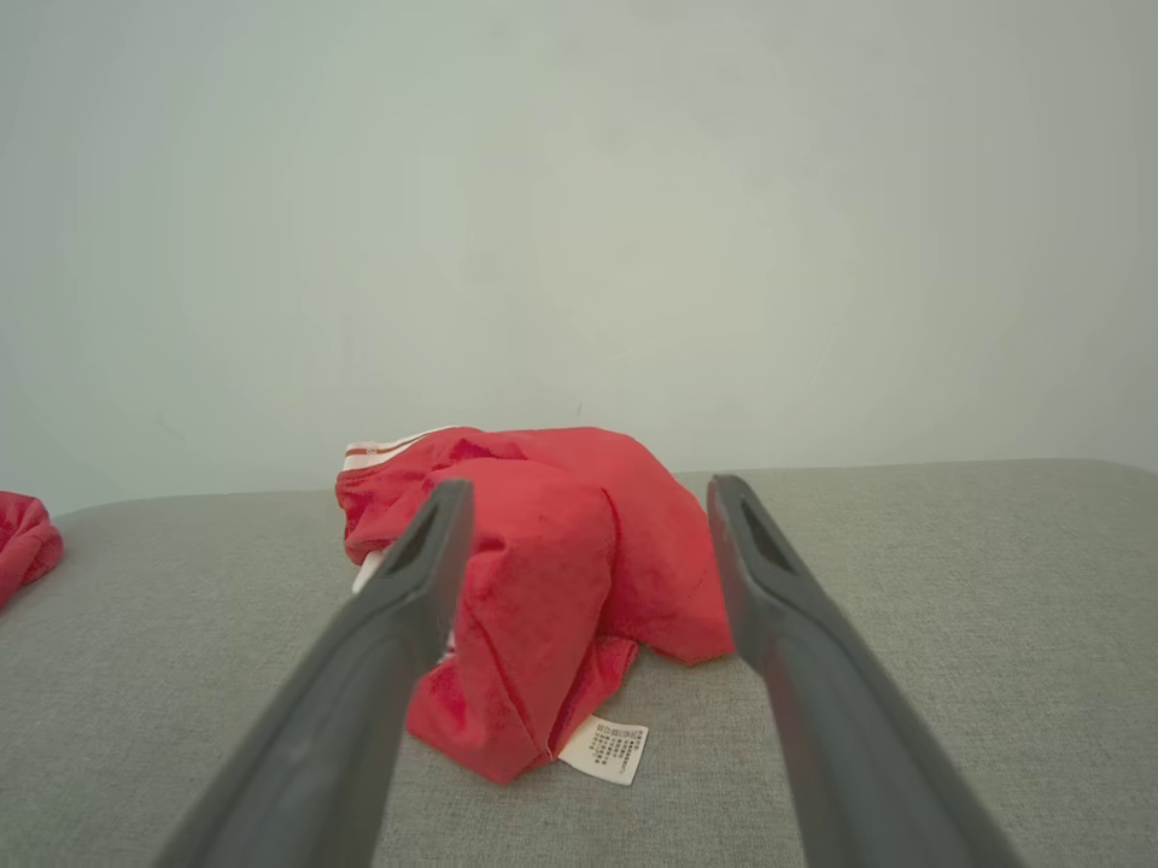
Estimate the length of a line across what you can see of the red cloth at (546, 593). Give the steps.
True size ≈ 13.2 cm
Opposite edges: (490, 432), (588, 714)
Size in the image = √((588 - 490)² + (714 - 432)²) = 299 px
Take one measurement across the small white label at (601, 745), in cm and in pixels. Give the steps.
True size ≈ 3.0 cm
Opposite edges: (571, 736), (640, 758)
Size in the image = √((640 - 571)² + (758 - 736)²) = 72 px
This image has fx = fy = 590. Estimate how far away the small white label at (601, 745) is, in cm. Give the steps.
Distance from the camera = focal length · true size / size in the image = 590 · 3.0 / 72 = 24.6 cm
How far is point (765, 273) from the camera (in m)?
0.606
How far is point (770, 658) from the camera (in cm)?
7.8
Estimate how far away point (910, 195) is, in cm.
56.1
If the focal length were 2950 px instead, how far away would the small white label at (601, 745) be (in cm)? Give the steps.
Distance from the camera = focal length · true size / size in the image = 2950 · 3.0 / 72 = 122.9 cm
